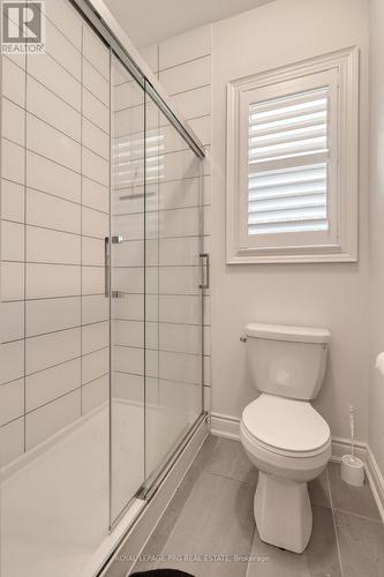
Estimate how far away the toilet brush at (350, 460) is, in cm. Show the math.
Edges: (350, 406), (355, 487)
True span across the line of sight ≈ 39.4 cm
Apparent span = √((355 − 350)² + (487 − 406)²) = 81 px
Focal length ≈ 290 px
Distance = focal length × true span ÷ apparent span = 290 × 39.4 ÷ 81 = 141.1 cm
